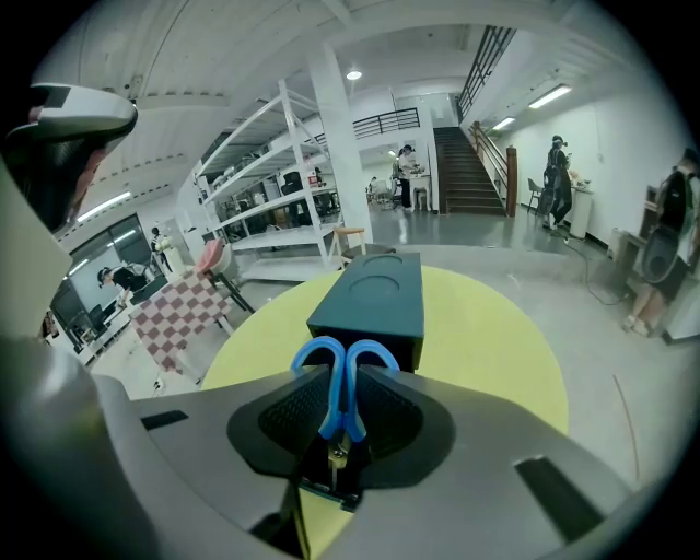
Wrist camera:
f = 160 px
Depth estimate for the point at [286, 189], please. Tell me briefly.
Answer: It's roughly 2169 millimeters from the lens.
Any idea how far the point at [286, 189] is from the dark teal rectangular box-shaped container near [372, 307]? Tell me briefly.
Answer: It comes to 2592 millimeters.
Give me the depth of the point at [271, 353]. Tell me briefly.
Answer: 264 millimeters from the camera.
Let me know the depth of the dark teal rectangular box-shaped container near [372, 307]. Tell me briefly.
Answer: Looks like 212 millimeters.
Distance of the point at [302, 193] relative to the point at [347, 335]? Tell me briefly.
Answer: About 1338 millimeters apart.
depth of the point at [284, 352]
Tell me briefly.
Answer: Estimated at 263 millimeters.
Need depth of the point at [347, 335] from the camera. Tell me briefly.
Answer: About 192 millimeters.
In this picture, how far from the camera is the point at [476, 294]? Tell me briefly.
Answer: That's 283 millimeters.
